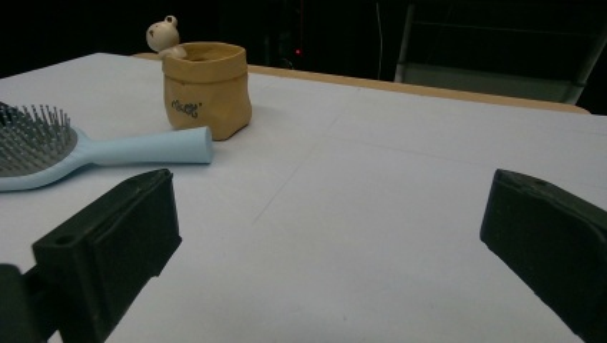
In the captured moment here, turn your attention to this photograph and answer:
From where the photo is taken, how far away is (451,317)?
0.504 feet

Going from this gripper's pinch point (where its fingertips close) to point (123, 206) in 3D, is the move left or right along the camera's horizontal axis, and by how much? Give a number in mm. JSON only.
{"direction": "left", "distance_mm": 48}

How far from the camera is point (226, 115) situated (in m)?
0.29

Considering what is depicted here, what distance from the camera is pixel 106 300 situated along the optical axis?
6.2cm

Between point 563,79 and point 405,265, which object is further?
point 563,79

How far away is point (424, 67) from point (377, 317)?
5.432 ft

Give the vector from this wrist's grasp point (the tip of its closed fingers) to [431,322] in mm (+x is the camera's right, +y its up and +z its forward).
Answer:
(54, -68, 39)

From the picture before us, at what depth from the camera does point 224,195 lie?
23.2 centimetres

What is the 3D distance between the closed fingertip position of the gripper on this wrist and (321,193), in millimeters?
122

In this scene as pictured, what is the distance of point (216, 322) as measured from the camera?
0.498ft

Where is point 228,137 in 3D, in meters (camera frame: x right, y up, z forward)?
(-0.073, 0.033, 0.305)

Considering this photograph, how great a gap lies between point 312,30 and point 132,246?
190.1cm

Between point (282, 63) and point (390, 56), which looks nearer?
point (390, 56)

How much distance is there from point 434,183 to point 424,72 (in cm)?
153.3

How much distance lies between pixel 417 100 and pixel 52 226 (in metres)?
0.38

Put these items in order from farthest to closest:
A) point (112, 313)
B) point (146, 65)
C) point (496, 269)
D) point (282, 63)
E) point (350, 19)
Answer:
point (282, 63) → point (350, 19) → point (146, 65) → point (496, 269) → point (112, 313)

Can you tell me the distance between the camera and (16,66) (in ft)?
3.35

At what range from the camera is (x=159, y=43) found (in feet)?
0.88

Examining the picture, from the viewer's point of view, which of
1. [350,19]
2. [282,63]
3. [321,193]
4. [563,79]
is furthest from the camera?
[282,63]

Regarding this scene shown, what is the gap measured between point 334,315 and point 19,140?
275mm

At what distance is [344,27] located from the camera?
166.7 cm

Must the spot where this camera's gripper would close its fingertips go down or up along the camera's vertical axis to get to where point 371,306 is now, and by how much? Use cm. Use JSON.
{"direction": "down", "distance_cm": 6.3}

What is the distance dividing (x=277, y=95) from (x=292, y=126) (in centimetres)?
9.4

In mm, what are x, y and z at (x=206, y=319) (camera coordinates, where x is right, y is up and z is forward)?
(-47, -73, 153)

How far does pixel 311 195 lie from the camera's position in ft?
0.77

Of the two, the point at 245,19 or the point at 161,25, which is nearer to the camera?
the point at 161,25

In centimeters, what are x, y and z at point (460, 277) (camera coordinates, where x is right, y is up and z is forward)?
(8.8, -6.0, 17.3)
